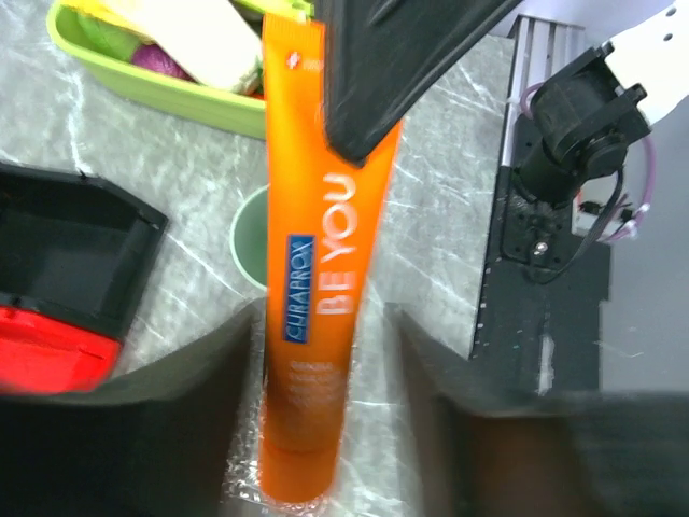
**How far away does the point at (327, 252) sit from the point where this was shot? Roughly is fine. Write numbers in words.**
One hundred twenty-one millimetres

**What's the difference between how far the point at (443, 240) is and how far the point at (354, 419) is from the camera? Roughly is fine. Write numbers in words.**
Seventy-seven millimetres

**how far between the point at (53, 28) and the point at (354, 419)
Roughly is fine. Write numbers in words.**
Four hundred seventy-nine millimetres

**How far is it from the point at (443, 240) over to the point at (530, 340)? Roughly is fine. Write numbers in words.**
One hundred twenty-six millimetres

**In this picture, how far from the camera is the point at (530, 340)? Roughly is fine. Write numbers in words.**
Three hundred eighty-eight millimetres

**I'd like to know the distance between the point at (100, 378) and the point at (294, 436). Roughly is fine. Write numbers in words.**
Two hundred sixty-six millimetres

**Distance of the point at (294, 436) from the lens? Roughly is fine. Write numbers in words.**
One hundred thirty-two millimetres

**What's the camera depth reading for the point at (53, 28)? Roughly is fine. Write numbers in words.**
Four hundred nineteen millimetres

